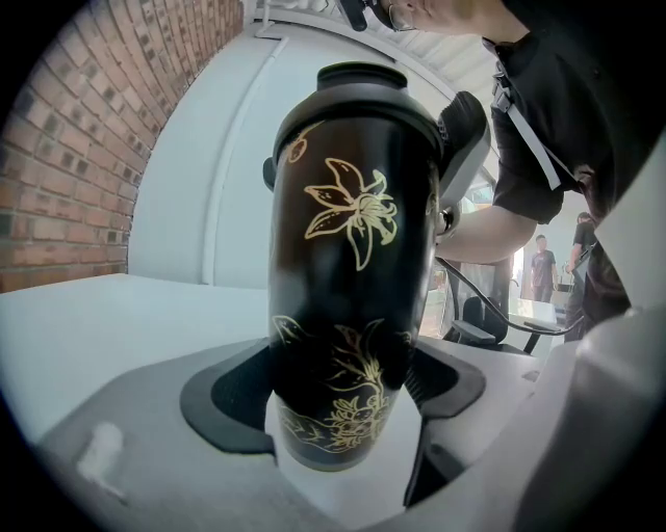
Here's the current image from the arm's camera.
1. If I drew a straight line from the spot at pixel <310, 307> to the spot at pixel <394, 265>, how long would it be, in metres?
0.041m
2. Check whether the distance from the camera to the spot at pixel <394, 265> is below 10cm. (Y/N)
Y
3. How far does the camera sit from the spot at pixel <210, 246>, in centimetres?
46.6cm
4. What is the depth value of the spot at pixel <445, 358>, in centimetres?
6.5cm
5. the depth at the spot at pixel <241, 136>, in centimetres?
47.8cm
